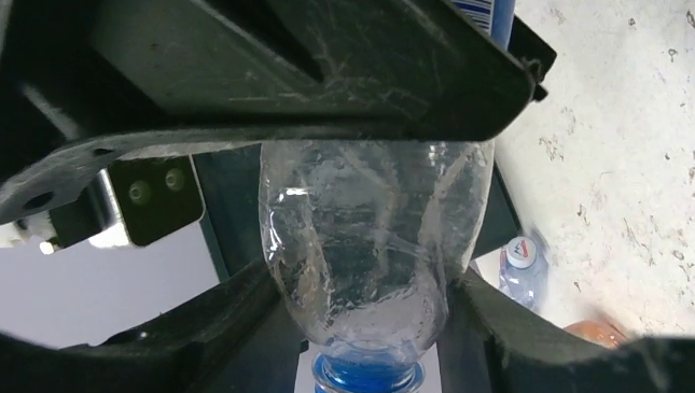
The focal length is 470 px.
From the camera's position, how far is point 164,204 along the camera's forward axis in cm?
19.8

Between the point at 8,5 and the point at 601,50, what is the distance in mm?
355

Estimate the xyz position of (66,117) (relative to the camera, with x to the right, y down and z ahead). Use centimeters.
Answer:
(-5.4, -1.5, 9.4)

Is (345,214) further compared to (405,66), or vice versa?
(345,214)

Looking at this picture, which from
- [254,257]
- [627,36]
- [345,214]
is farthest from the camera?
[254,257]

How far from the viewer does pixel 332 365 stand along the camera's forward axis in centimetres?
11.0

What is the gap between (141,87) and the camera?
9.7 centimetres

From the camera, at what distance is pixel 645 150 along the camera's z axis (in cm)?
31.9

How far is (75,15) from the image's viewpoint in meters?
0.091

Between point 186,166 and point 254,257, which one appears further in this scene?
point 254,257

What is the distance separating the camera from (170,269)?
2.481ft

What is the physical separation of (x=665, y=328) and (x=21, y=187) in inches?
17.07

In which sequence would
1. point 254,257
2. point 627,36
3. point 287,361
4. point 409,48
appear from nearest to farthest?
point 409,48 < point 287,361 < point 627,36 < point 254,257

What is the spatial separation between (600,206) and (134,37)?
40.0 centimetres

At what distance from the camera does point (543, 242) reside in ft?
1.684

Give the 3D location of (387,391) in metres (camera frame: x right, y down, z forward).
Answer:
(0.010, 0.046, 0.110)

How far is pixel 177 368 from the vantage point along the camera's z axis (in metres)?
0.061

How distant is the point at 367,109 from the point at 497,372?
0.046 m

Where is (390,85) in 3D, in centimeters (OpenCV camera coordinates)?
(0.7, -1.8, 7.7)

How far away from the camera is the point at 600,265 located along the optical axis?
0.420m

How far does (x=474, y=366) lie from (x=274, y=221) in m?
0.053

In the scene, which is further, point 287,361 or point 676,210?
point 676,210
